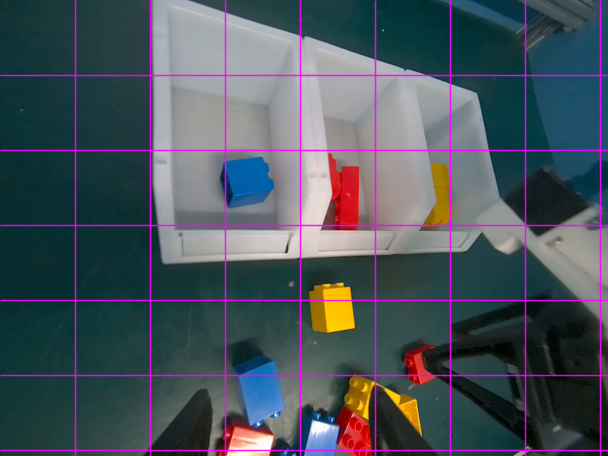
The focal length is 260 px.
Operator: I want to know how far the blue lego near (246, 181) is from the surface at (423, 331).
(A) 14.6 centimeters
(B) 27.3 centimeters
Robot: (B) 27.3 centimeters
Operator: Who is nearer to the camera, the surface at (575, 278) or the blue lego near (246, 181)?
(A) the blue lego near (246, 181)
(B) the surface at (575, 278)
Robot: (B) the surface at (575, 278)
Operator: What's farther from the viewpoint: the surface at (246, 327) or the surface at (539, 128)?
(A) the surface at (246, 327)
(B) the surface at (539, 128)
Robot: (B) the surface at (539, 128)
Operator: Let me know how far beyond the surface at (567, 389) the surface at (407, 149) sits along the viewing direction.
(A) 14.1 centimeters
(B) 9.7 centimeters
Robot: (A) 14.1 centimeters
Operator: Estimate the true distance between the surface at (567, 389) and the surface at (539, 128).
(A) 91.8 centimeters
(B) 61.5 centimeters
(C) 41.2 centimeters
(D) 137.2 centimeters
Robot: (B) 61.5 centimeters
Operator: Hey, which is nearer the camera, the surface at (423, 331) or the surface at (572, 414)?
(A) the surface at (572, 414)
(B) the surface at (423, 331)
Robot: (A) the surface at (572, 414)
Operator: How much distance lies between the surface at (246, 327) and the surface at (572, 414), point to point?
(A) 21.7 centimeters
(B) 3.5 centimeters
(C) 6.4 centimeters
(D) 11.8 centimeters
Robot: (A) 21.7 centimeters
